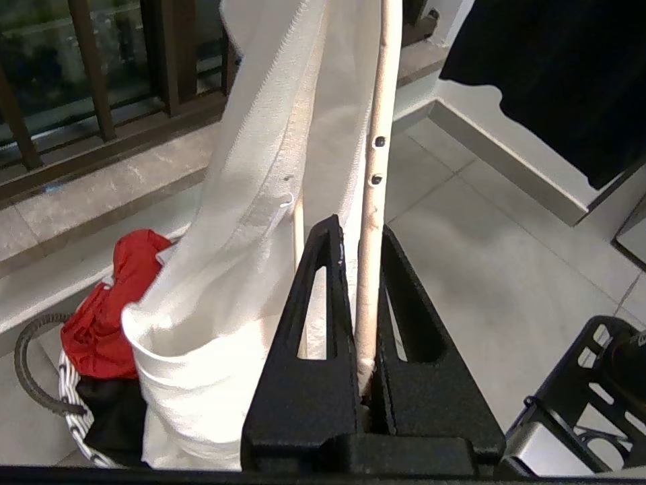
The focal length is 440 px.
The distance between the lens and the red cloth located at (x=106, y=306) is 564 millimeters.
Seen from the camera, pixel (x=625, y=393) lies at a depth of 515 millimeters.
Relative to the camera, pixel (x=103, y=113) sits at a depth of 717 millimeters.
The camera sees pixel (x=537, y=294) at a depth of 1203 millimeters.
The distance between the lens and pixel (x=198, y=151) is 870 millimeters.
